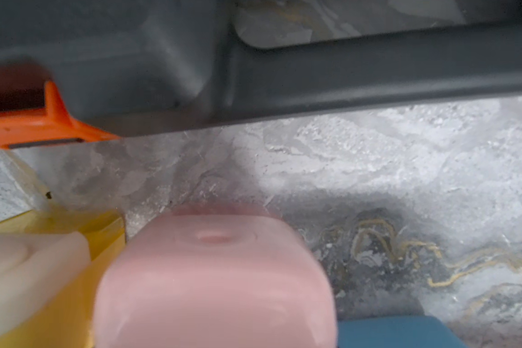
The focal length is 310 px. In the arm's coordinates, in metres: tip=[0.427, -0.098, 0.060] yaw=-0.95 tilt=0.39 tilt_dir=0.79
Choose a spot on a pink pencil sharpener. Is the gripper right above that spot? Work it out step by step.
Pink pencil sharpener: at (213, 318)
Going straight down, the gripper lands at: (217, 346)
Offset right in the image ≈ 0.002 m
Offset up in the image ≈ 0.025 m
Image right, in the arm's axes = (cos(yaw), sin(yaw)) = (cos(-0.95), sin(-0.95)) = (0.582, -0.813)
Image up, in the arm's axes = (-sin(yaw), cos(yaw)) = (0.813, 0.582)
Move = offset right · image right + offset up · image up = 0.002 · (0.582, -0.813) + 0.025 · (0.813, 0.582) = (0.021, 0.013) m
Target = tip + move = (0.427, -0.098) + (0.021, 0.013) = (0.448, -0.085) m
Distance to move = √(0.021² + 0.013²) = 0.025 m
Lined up (within 0.02 m)? 0.025 ≥ 0.02, so no
